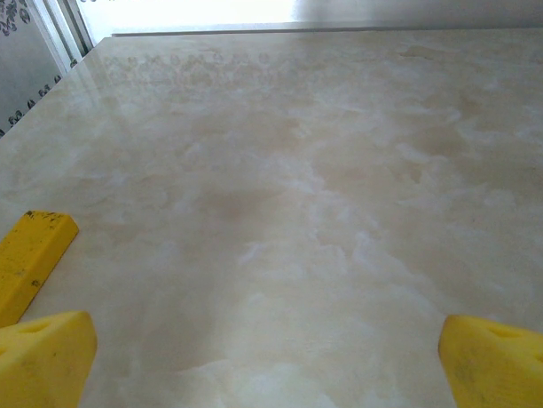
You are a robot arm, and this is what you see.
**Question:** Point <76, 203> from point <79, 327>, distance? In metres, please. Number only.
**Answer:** 0.164

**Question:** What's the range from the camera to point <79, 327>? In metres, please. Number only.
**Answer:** 0.088

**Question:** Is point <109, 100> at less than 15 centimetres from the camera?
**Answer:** No.

